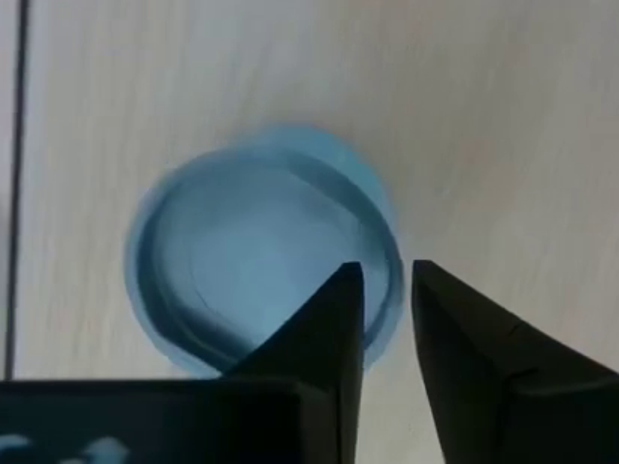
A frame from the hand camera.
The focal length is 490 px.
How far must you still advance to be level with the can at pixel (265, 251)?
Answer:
0.8 inches
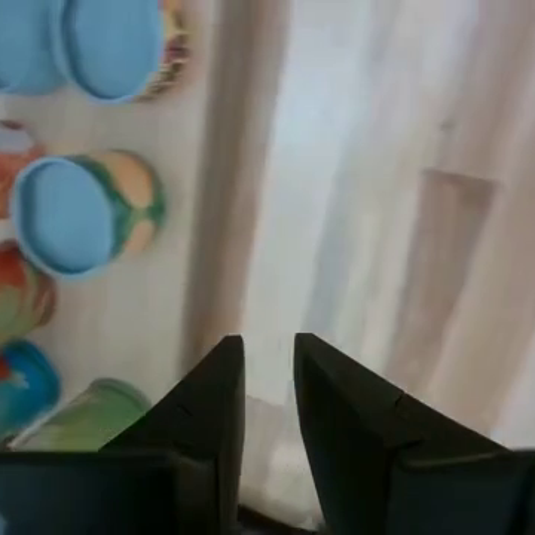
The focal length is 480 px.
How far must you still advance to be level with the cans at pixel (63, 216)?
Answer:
6.1 inches
